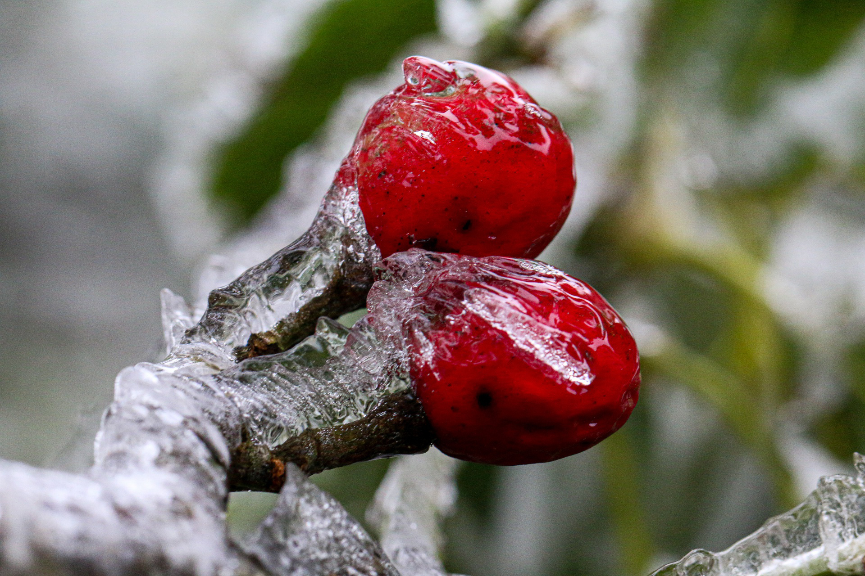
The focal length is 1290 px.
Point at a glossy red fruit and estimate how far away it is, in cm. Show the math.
Pixel: (516, 359)
Opposite edges: (374, 289), (625, 419)
Apparent size = √((625 - 374)² + (419 - 289)²) = 283 px
Actual size ≈ 1.5 cm
Depth = focal length × actual size / apparent size = 1290 × 1.5 / 283 = 6.8 cm
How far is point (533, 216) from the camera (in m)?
0.074
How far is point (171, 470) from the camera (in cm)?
6.0
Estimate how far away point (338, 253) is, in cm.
7.6
